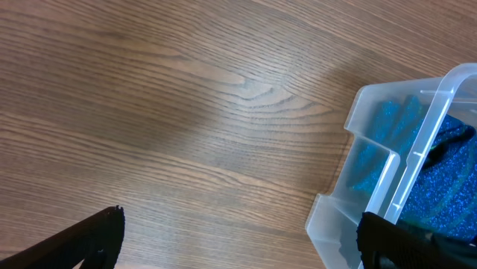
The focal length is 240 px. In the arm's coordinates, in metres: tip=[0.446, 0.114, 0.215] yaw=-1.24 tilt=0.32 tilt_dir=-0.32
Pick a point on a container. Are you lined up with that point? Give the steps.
Container: pixel (446, 93)
Spot straight below the gripper: (205, 127)
Offset right in the image ≈ 0.194 m
Offset up in the image ≈ 0.048 m
Image right, in the arm's axes = (cos(yaw), sin(yaw)) = (cos(-1.24), sin(-1.24)) = (0.325, -0.946)
Image up, in the arm's axes = (-sin(yaw), cos(yaw)) = (0.946, 0.325)
Move = offset right * image right + offset up * image up = 0.194 * (0.325, -0.946) + 0.048 * (0.946, 0.325) = (0.108, -0.168) m
New position = tip + move = (0.446, 0.114) + (0.108, -0.168) = (0.554, -0.054) m
Length of the move = sqrt(0.108^2 + (-0.168)^2) = 0.200 m
Lined up (within 0.02 m)? 0.200 >= 0.02, so no
